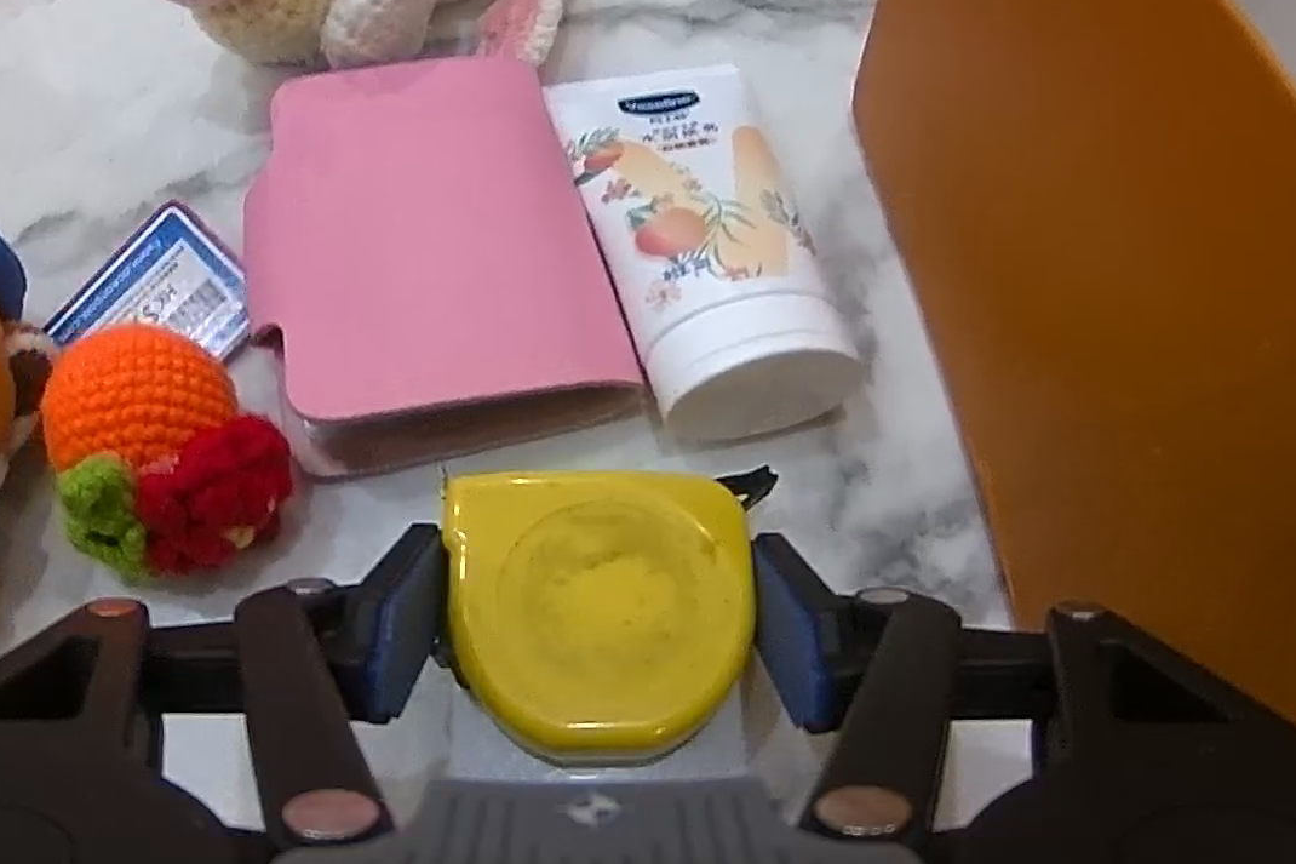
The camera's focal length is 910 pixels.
<question>Is a small leftward camera yaw a good way to centre the pink wallet?</question>
<answer>yes</answer>
<question>Sliding the pink wallet straight sideways out of the frame, which way is the shorter trip, right or left?</question>
<answer>left</answer>
